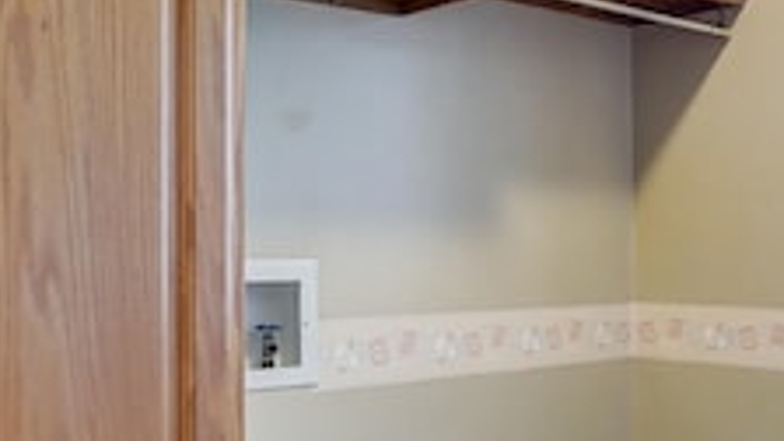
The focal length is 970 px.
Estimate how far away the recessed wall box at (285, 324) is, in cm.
194.4
